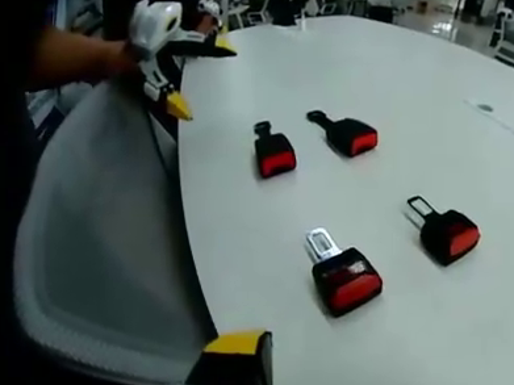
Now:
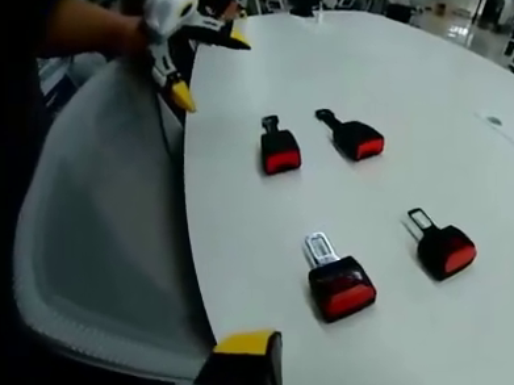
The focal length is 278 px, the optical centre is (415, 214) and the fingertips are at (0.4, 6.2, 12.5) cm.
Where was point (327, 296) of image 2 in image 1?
[332, 289]
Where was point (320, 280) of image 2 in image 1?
[324, 274]
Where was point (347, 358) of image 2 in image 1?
[356, 351]
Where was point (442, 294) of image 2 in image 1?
[448, 280]
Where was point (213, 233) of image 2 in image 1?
[213, 239]
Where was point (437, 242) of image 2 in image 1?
[439, 227]
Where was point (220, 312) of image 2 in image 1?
[225, 315]
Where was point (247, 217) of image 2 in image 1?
[246, 221]
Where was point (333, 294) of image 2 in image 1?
[338, 287]
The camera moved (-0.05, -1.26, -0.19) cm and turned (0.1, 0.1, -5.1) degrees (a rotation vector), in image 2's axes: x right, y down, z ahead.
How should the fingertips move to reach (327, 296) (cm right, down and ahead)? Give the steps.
Match in image 1: (332, 289)
Lens distortion: too large to triangulate
Estimated depth ≈ 20.9 cm
Right of the camera ≈ -7.1 cm
Down from the camera ≈ 6.6 cm
From the fingertips = (right, down, depth) - fingertips = (-7.1, 6.6, 20.9) - (0.4, 6.2, 12.5) = (-7.5, 0.4, 8.4) cm
Between the fingers? no
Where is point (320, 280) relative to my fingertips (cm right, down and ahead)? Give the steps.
Match in image 1: (324, 274)
Lens distortion: too large to triangulate
Estimated depth ≈ 21.5 cm
Right of the camera ≈ -7.8 cm
Down from the camera ≈ 5.4 cm
From the fingertips = (right, down, depth) - fingertips = (-7.8, 5.4, 21.5) - (0.4, 6.2, 12.5) = (-8.2, -0.8, 9.0) cm
Between the fingers? no
